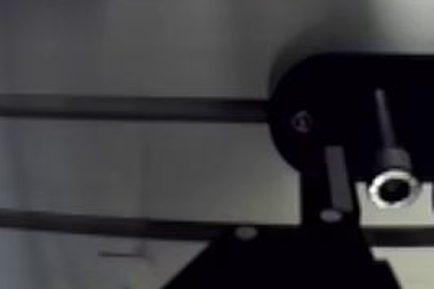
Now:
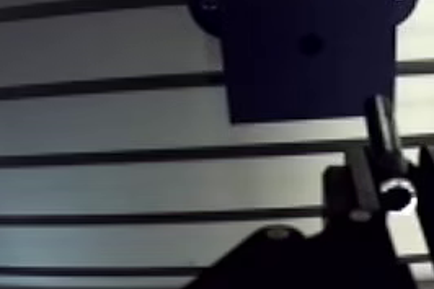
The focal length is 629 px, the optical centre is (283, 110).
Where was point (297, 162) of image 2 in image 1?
[34, 134]
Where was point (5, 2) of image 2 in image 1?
out of view
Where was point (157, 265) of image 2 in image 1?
out of view
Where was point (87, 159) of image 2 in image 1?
out of view
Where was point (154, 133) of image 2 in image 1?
out of view
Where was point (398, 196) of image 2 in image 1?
on the gripper
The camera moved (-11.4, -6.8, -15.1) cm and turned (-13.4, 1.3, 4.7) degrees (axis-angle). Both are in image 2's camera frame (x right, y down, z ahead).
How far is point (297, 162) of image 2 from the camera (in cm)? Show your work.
Match in image 1: (34, 134)
Lens distortion: too large to triangulate
Estimated depth ≈ 38.0 cm
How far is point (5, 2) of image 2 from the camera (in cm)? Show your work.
Match in image 1: out of view, so can't triangulate
Estimated depth ≈ 32.1 cm
